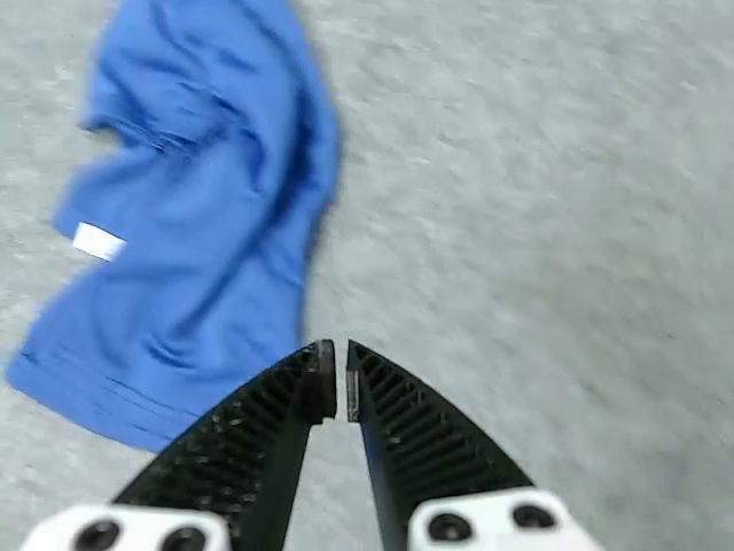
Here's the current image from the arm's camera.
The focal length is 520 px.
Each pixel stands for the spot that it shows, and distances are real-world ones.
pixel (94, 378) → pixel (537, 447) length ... 0.254 meters.
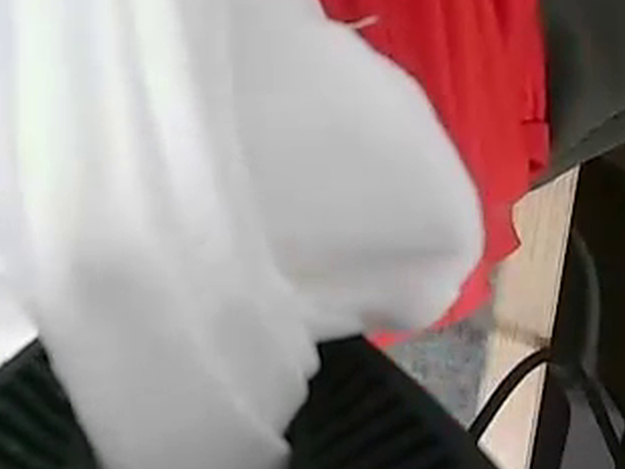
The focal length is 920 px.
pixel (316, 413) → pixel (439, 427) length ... 0.014 meters.
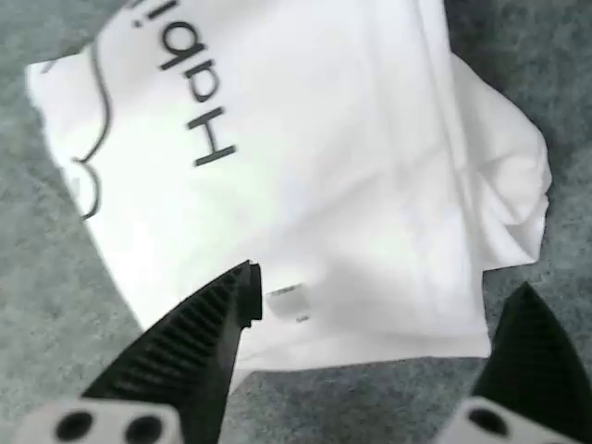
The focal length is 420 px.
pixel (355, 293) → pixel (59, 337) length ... 0.189 meters.
